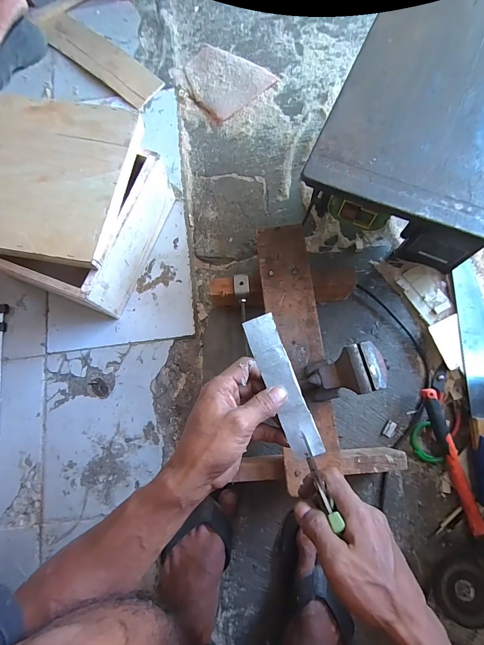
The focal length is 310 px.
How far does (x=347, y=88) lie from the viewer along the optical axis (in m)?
0.400

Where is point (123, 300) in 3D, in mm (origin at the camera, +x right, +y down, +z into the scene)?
(-226, -40, 588)

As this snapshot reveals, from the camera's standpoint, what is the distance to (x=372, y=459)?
43.8 cm

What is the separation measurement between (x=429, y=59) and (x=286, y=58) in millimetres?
443

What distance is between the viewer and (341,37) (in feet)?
2.380

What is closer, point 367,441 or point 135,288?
point 367,441

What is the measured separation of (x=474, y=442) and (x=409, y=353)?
167mm

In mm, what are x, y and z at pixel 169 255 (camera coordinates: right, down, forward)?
(-147, -133, 625)

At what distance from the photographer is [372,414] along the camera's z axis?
52.7 cm

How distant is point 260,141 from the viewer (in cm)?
69.1

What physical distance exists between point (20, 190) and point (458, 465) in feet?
2.635

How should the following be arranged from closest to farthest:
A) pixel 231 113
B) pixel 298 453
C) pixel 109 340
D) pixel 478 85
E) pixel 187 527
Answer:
1. pixel 298 453
2. pixel 478 85
3. pixel 187 527
4. pixel 109 340
5. pixel 231 113

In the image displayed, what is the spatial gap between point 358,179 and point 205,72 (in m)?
0.596

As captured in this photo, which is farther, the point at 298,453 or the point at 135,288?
the point at 135,288

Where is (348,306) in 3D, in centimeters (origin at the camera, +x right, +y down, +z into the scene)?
(20.0, -2.8, 58.0)

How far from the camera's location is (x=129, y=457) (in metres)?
0.526

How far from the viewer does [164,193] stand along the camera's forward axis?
0.595m

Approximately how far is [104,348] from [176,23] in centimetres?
82.8

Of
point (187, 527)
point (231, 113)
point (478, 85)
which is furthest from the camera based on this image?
point (231, 113)

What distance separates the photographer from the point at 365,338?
1.851 ft

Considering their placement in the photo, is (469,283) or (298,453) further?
(469,283)

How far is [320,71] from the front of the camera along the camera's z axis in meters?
0.714

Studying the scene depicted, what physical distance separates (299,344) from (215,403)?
8.46 inches
